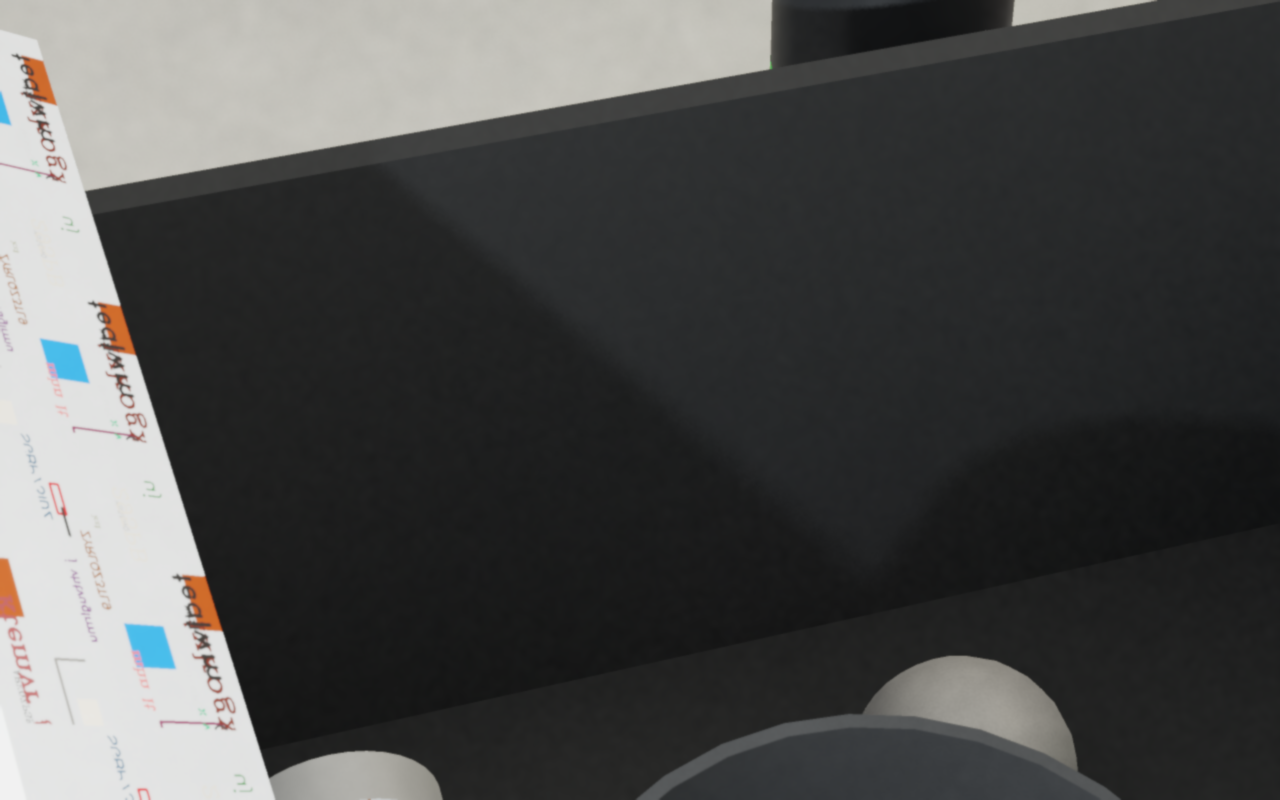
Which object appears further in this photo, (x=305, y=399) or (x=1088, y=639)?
(x=1088, y=639)

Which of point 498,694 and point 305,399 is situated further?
point 498,694

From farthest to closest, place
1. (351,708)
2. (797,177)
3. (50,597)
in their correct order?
(351,708)
(797,177)
(50,597)

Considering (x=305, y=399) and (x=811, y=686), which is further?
(x=811, y=686)

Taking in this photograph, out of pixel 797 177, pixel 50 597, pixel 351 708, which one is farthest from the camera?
pixel 351 708

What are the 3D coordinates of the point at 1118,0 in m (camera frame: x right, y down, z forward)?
(0.231, -0.193, 1.271)

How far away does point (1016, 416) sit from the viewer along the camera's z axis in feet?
2.70

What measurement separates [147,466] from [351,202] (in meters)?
0.19

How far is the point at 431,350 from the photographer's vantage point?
0.74 m

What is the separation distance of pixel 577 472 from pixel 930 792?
219 millimetres

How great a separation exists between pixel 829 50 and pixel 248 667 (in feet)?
0.85

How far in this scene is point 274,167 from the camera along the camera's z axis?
689mm

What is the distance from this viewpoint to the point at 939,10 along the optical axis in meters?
0.79

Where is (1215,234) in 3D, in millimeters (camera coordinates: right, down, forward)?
(173, -50, 794)

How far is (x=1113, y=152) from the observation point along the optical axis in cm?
76.0

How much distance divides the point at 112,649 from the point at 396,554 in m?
0.30

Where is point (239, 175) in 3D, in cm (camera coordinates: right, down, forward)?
(-10.4, -5.8, 68.6)

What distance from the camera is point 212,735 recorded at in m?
0.49

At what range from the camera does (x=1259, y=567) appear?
878mm

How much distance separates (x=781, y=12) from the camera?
816mm

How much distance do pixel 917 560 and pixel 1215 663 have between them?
10.1 centimetres

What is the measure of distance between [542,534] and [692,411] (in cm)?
6.1

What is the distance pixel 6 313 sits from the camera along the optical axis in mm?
513
